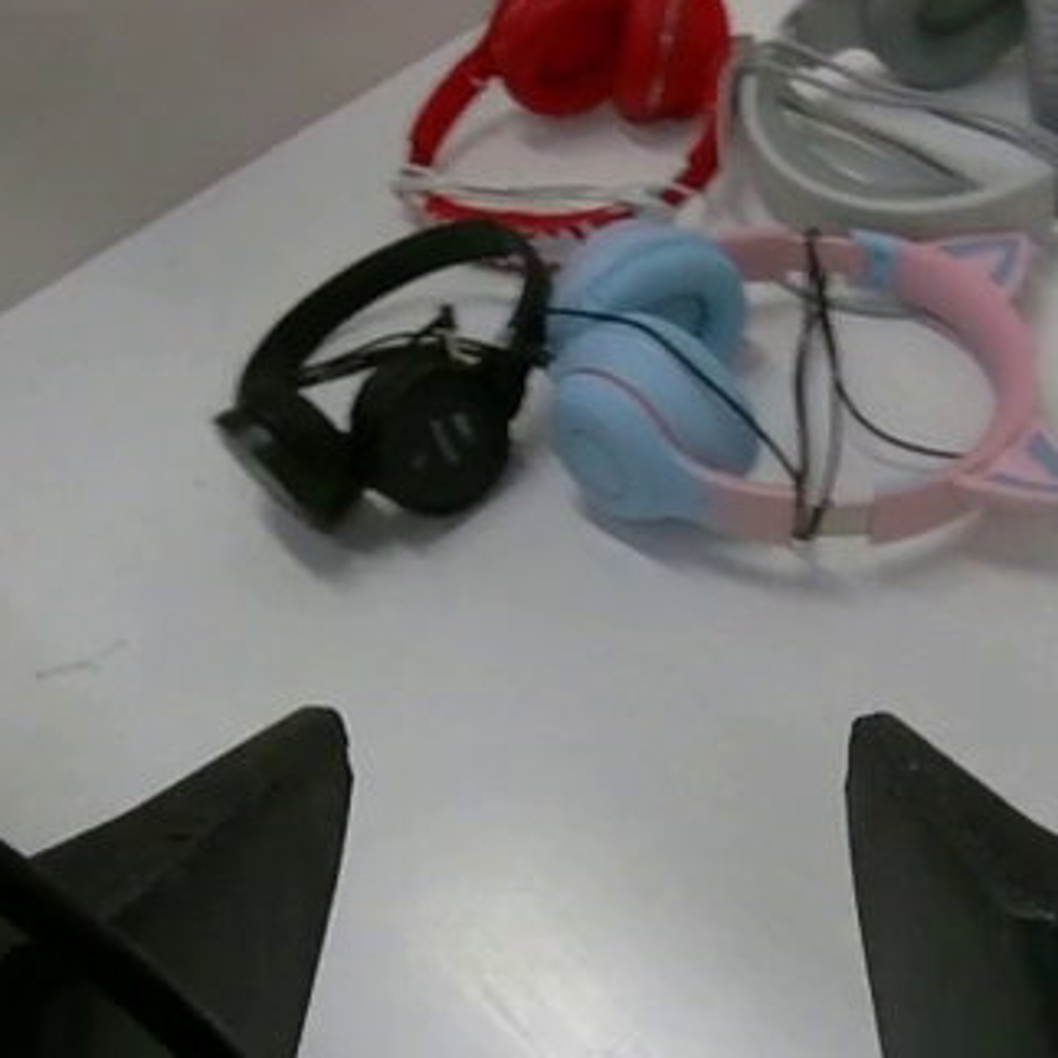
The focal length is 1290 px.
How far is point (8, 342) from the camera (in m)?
0.693
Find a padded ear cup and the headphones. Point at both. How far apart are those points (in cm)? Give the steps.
Padded ear cup: pixel (637, 266), depth: about 53.1 cm
Headphones: pixel (427, 440), depth: about 53.5 cm
Gap across the image: about 11.2 cm
Depth gap = 53.5 - 53.1 = 0.4 cm
Distance = sqrt(gap across the image^2 + depth gap^2) = sqrt(11.2^2 + 0.4^2) = 11.2 cm
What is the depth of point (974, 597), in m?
0.496
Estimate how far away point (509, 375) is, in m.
0.554
